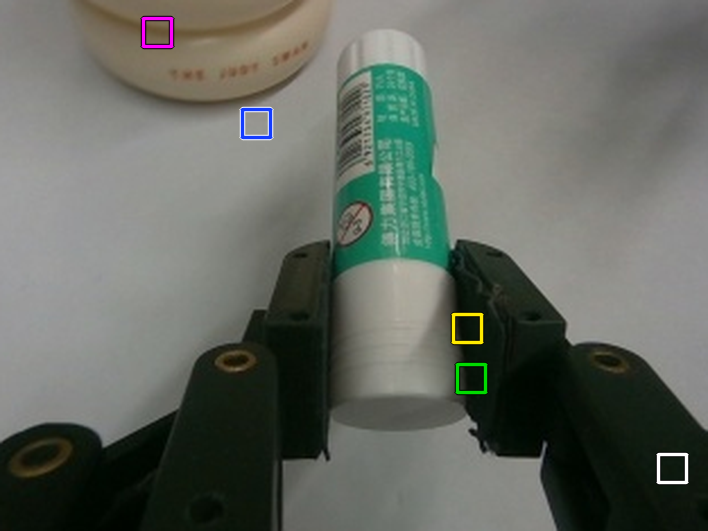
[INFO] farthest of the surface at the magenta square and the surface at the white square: the surface at the magenta square
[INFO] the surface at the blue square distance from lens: 7.7 inches
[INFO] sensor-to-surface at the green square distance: 3.1 inches
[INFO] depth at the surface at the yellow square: 3.2 inches
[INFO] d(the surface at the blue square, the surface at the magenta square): 1.9 inches
